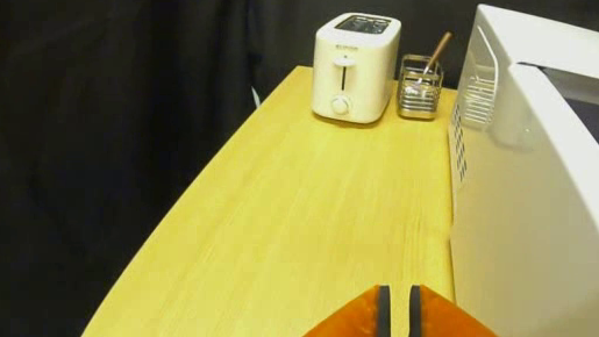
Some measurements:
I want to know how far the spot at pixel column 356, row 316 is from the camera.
The camera is 12.0 cm from the spot at pixel column 356, row 316.
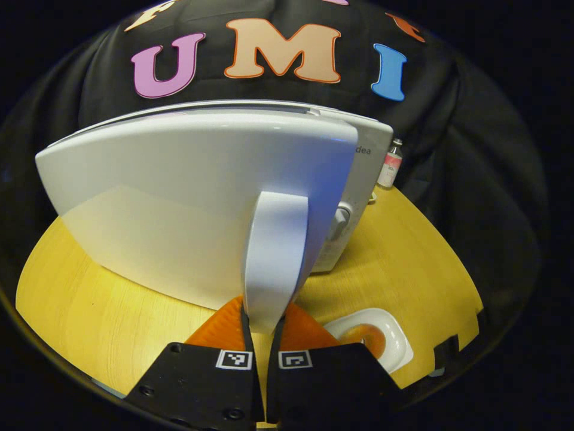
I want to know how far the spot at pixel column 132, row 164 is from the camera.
The camera is 7.7 cm from the spot at pixel column 132, row 164.
